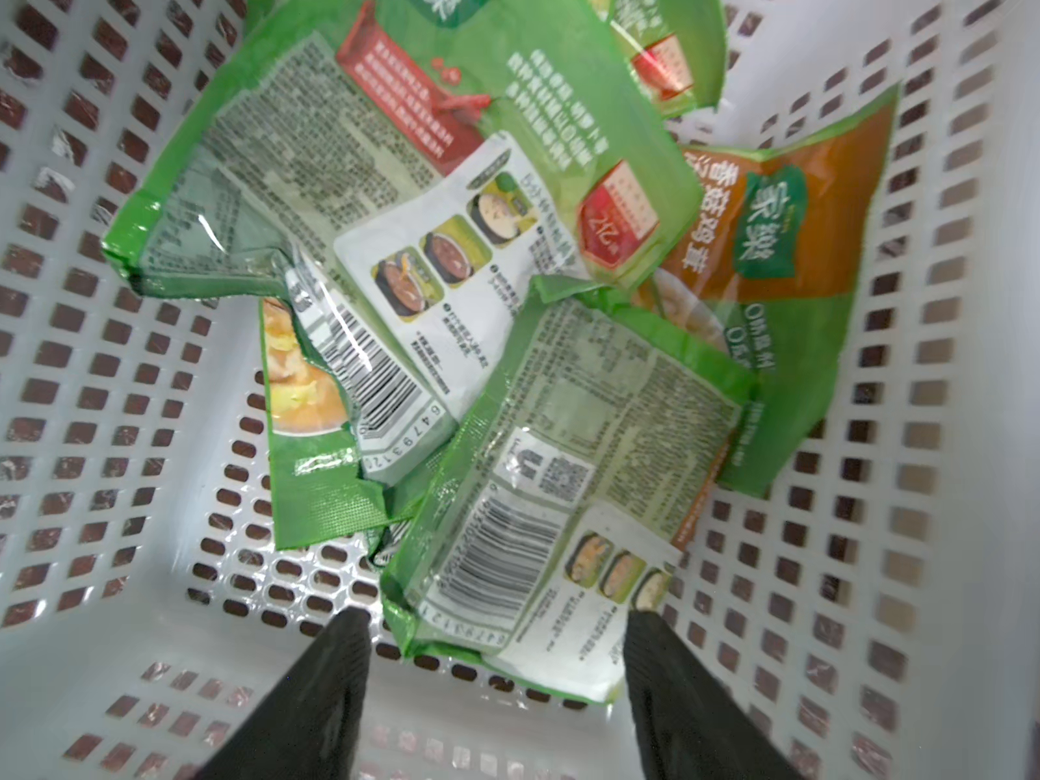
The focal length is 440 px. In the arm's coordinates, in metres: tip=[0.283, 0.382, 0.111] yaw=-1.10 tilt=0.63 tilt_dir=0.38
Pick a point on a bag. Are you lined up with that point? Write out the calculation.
Bag: at (754, 283)
Where the gripper would land if lowered straight down: (488, 588)
Offset right in the image: about 0.100 m
Offset up in the image: about 0.098 m
Image right, in the arm's axes = (cos(yaw), sin(yaw)) = (cos(-1.10), sin(-1.10)) = (0.454, -0.891)
Image up, in the arm's axes = (-sin(yaw), cos(yaw)) = (0.891, 0.454)
Move = offset right * image right + offset up * image up = 0.100 * (0.454, -0.891) + 0.098 * (0.891, 0.454) = (0.133, -0.045) m
Target = tip + move = (0.283, 0.382) + (0.133, -0.045) = (0.416, 0.337) m
Distance to move = sqrt(0.133^2 + (-0.045)^2) = 0.140 m
Lined up (within 0.02 m)? 0.140 >= 0.02, so no
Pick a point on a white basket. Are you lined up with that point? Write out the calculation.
White basket: at (99, 610)
Where the gripper would land if lowered straight down: (488, 588)
Offset right in the image: about -0.142 m
Offset up in the image: about -0.019 m
Image right, in the arm's axes = (cos(yaw), sin(yaw)) = (cos(-1.10), sin(-1.10)) = (0.454, -0.891)
Image up, in the arm's axes = (-sin(yaw), cos(yaw)) = (0.891, 0.454)
Move = offset right * image right + offset up * image up = -0.142 * (0.454, -0.891) + (-0.019) * (0.891, 0.454) = (-0.081, 0.118) m
Target = tip + move = (0.283, 0.382) + (-0.081, 0.118) = (0.202, 0.500) m
Distance to move = sqrt((-0.081)^2 + 0.118^2) = 0.143 m
Lined up (within 0.02 m)? 0.143 >= 0.02, so no
